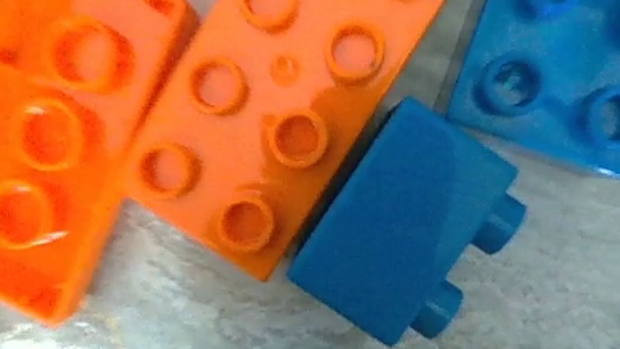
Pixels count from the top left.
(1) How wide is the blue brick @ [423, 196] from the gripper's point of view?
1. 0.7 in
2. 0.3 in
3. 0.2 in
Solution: 1
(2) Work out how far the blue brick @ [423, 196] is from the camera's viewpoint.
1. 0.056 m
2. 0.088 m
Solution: 2
